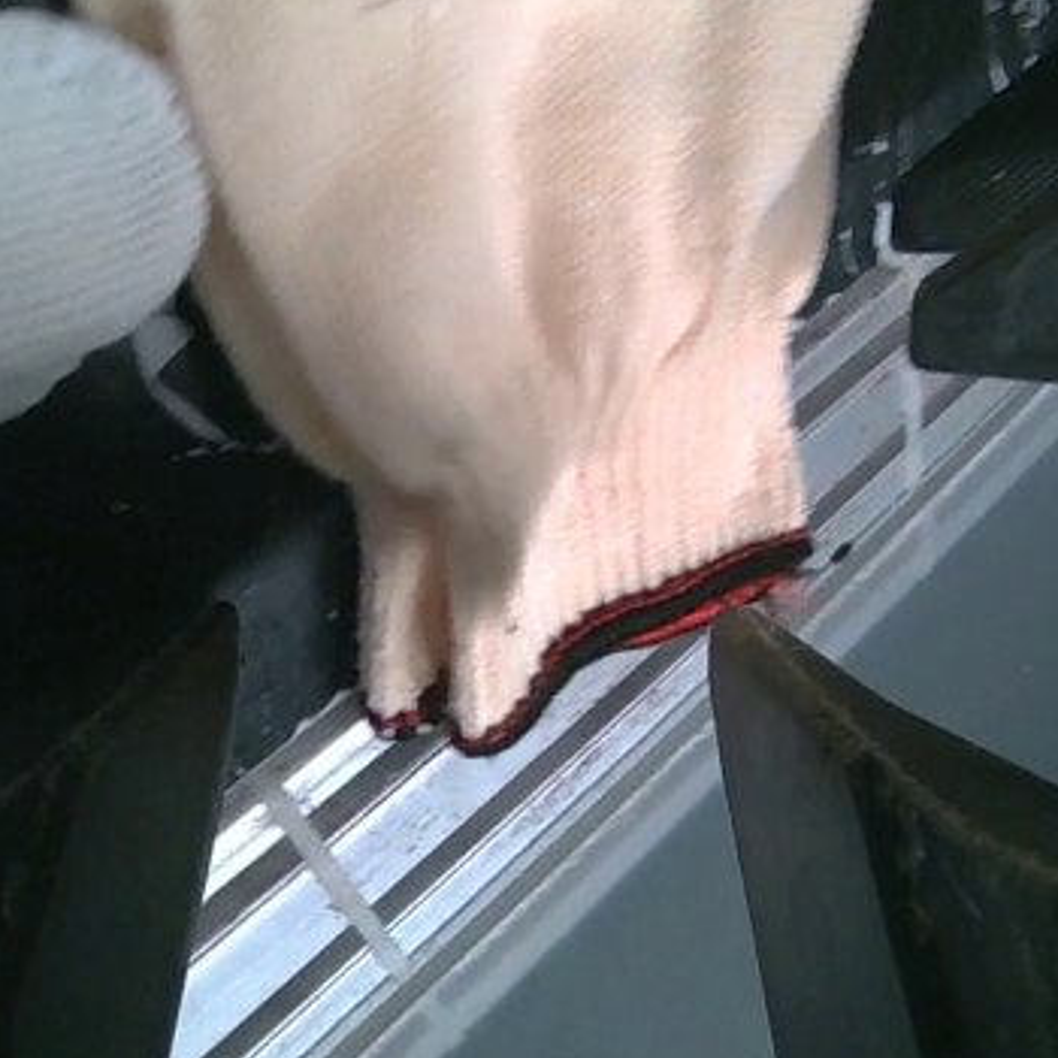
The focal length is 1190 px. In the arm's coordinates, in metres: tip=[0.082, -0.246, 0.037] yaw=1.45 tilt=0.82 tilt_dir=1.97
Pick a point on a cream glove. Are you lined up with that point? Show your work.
Cream glove: at (506, 13)
Going straight down, the gripper lands at: (419, 593)
Gap right in the image ≈ 0.014 m
Gap up in the image ≈ 0.071 m
Image right, in the arm's axes = (cos(yaw), sin(yaw)) = (cos(1.45), sin(1.45)) = (0.121, 0.993)
Image up, in the arm's axes = (-sin(yaw), cos(yaw)) = (-0.993, 0.121)
Move = gap right · image right + gap up · image up = 0.014 · (0.121, 0.993) + 0.071 · (-0.993, 0.121) = (-0.069, 0.022) m
Target = tip + move = (0.082, -0.246) + (-0.069, 0.022) = (0.013, -0.224) m
Distance to move = √((-0.069)² + 0.022²) = 0.072 m
Lined up (within 0.02 m)? 0.072 ≥ 0.02, so no
